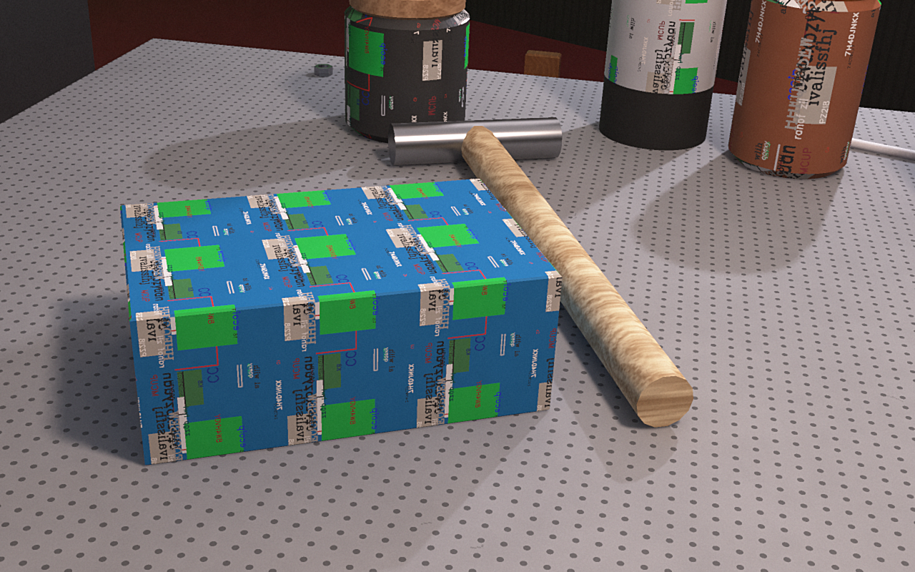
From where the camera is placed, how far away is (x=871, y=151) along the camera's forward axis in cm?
76.8

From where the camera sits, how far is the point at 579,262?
535 mm

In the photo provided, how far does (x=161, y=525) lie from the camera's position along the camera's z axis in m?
0.39

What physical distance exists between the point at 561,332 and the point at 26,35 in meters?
0.57

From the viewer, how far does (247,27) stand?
3.77 meters

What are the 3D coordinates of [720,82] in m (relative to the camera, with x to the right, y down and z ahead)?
(0.814, -0.630, 3.420)

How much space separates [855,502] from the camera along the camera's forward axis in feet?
1.37

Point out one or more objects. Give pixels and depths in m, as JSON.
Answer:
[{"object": "nut", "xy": [323, 70], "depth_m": 0.873}]

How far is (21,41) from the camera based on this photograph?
87.3 cm

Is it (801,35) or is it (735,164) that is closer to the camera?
(801,35)

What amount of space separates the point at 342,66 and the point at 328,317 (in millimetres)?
529

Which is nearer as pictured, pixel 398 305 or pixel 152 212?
pixel 398 305

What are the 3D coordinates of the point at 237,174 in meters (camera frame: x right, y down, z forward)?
(-0.136, -0.069, 0.685)

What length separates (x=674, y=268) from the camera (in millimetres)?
592

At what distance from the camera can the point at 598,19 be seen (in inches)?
144.18

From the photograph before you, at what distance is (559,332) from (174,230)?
185 millimetres

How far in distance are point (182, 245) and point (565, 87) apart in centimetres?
49.5

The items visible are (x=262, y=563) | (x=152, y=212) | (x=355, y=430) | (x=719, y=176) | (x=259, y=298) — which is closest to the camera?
(x=262, y=563)
